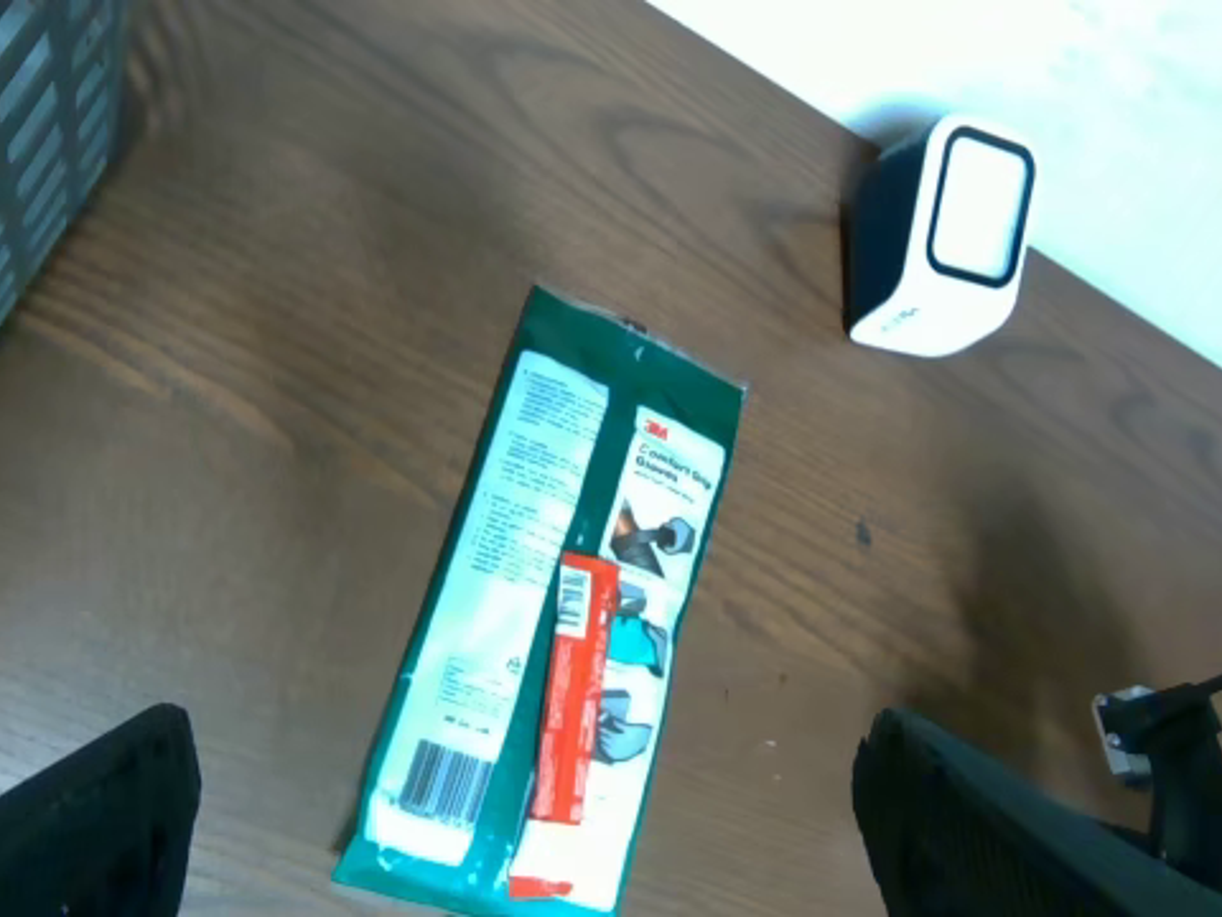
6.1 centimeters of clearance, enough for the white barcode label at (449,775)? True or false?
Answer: true
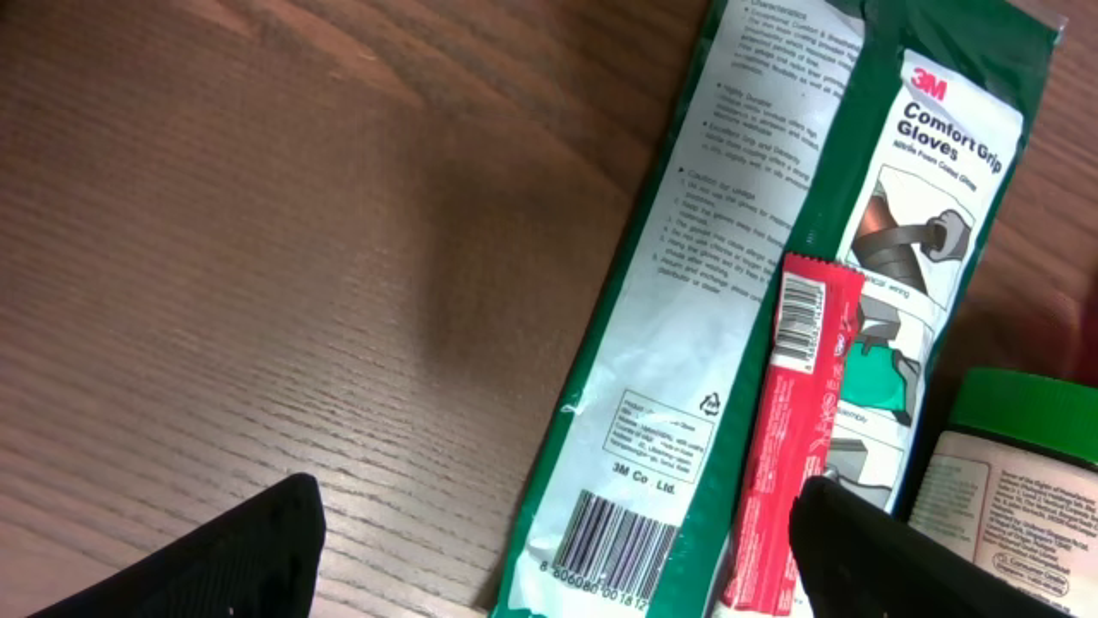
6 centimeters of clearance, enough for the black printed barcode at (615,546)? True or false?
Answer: true
